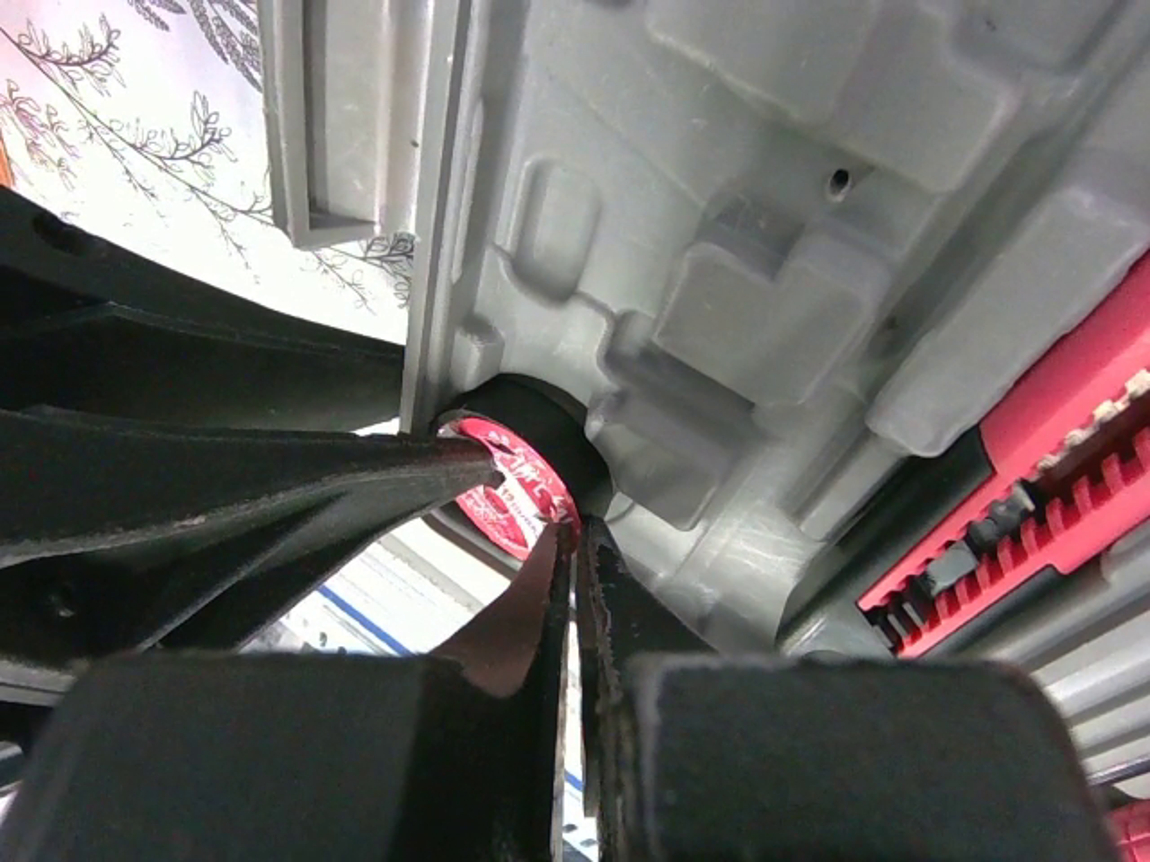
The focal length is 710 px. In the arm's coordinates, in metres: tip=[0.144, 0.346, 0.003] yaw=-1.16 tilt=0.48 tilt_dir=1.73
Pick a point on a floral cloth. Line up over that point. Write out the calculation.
Floral cloth: at (130, 97)
Spot straight below the gripper: (596, 498)
Gap right in the image ≈ -0.111 m
Gap up in the image ≈ 0.069 m
Image right, in the arm's axes = (cos(yaw), sin(yaw)) = (cos(-1.16), sin(-1.16)) = (0.399, -0.917)
Image up, in the arm's axes = (-sin(yaw), cos(yaw)) = (0.917, 0.399)
Move = gap right × image right + gap up × image up = -0.111 × (0.399, -0.917) + 0.069 × (0.917, 0.399) = (0.019, 0.129) m
Goal = tip + move = (0.144, 0.346) + (0.019, 0.129) = (0.163, 0.475) m
Length of the move = √(0.019² + 0.129²) = 0.130 m
Lined up before the move (within 0.02 m)? 0.130 ≥ 0.02, so no
